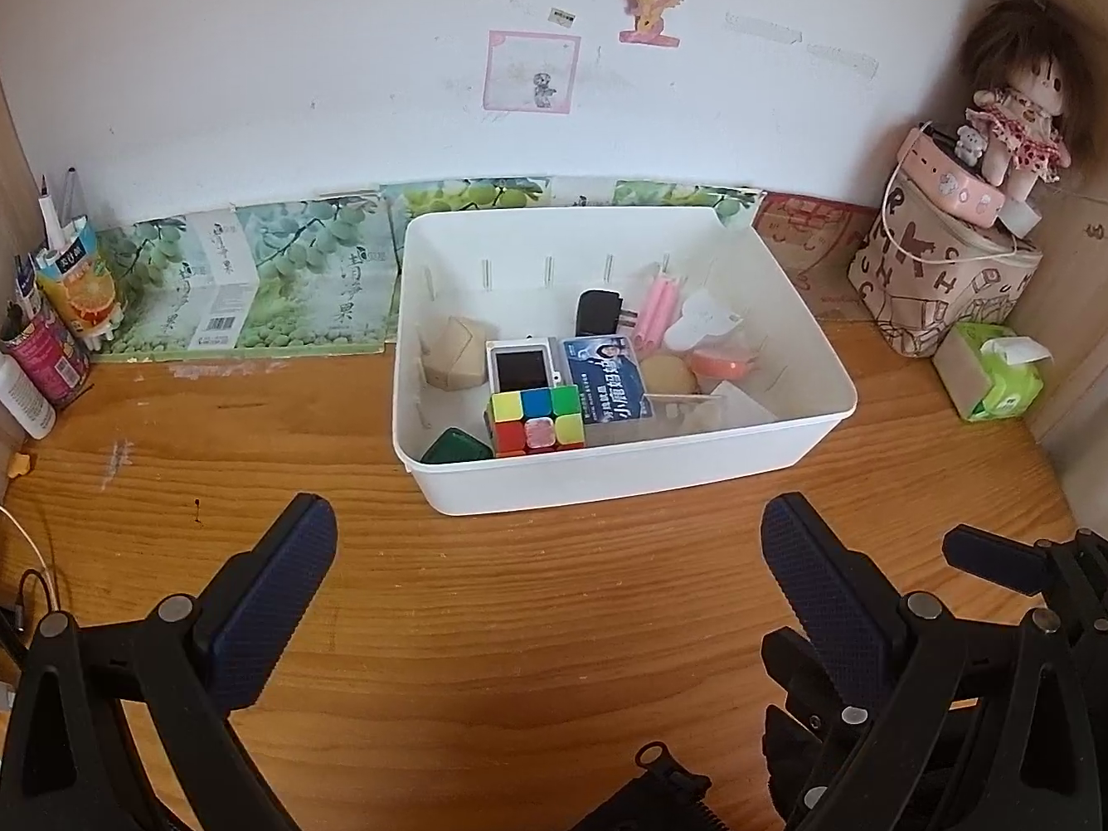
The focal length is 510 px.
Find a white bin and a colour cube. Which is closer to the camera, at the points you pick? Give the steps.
White bin: pixel (512, 270), depth ≈ 47.2 cm
Colour cube: pixel (535, 420), depth ≈ 30.5 cm
Comparison: 30.5 < 47.2
Closer to the camera: colour cube
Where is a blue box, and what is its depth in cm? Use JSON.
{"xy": [605, 371], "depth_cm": 38.0}
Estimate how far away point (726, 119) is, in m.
0.404
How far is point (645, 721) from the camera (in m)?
0.244
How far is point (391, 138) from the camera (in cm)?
39.1
